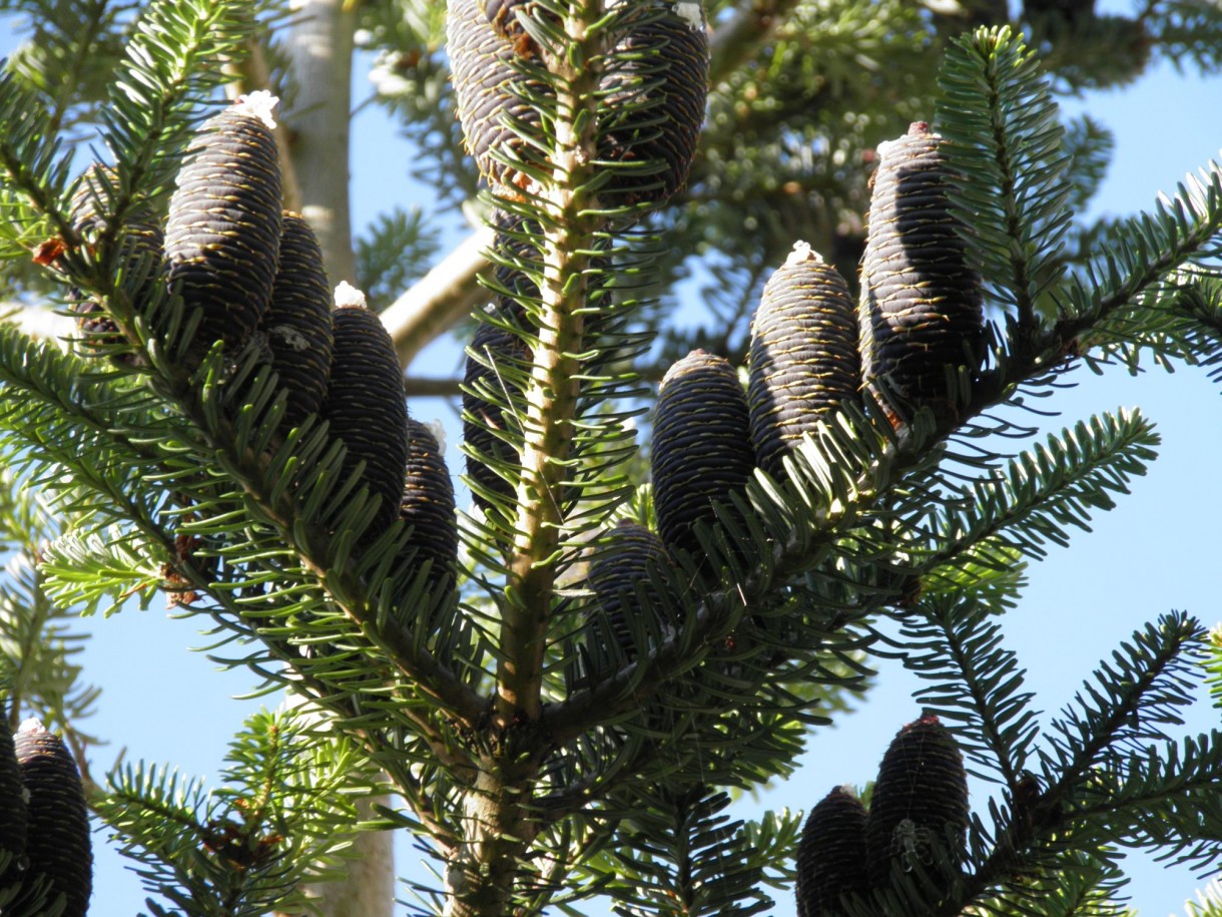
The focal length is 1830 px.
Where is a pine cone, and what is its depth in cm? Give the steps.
Pixel: (915, 280)
Edge pixels: (910, 128), (921, 405)
Apparent span = sqrt((921 - 910)^2 + (405 - 128)^2) = 277 px
Physical span ≈ 9.2 cm
Distance from the camera = focal length * physical span / apparent span = 1830 * 9.2 / 277 = 60.8 cm
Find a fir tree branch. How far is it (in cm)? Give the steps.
Pixel: (1006, 165)
Edge pixels: (984, 31), (1033, 332)
Apparent span = sqrt((1033 - 984)^2 + (332 - 31)^2) = 305 px
Physical span ≈ 10.1 cm
Distance from the camera = focal length * physical span / apparent span = 1830 * 10.1 / 305 = 60.6 cm
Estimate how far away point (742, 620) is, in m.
0.600
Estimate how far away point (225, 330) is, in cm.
59.2
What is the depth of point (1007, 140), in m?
0.605
